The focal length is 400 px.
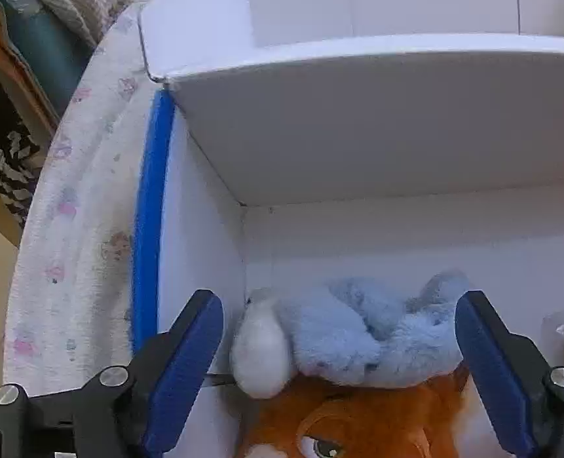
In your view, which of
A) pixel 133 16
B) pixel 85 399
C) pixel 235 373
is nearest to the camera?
pixel 85 399

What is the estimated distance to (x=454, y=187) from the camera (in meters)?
0.231

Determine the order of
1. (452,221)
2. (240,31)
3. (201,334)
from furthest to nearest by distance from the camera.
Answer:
(240,31) > (452,221) > (201,334)

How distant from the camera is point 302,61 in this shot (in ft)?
0.457

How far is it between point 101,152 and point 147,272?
0.289m

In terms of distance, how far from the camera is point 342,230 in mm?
244

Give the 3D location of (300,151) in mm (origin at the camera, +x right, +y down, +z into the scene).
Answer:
(9, -38, 196)

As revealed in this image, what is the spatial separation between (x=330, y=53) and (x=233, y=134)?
0.210ft

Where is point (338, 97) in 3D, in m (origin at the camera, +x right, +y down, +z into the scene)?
(0.022, -0.053, 0.157)

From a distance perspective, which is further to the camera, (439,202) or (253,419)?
(439,202)

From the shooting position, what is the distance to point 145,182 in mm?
139

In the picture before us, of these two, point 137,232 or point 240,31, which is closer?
point 137,232

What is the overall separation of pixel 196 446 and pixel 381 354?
0.087m

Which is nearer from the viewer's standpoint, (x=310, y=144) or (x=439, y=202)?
(x=310, y=144)

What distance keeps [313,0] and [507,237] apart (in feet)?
0.833

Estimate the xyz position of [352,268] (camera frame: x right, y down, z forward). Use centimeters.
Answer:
(4.1, 2.3, 23.5)

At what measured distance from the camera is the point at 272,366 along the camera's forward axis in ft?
0.529

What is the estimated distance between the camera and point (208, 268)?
0.188 metres

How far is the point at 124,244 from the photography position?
30.5 centimetres

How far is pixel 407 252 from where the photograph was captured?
0.759 ft

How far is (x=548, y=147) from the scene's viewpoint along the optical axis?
0.185 metres

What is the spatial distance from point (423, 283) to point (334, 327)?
0.087 metres

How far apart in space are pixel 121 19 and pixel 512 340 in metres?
0.496
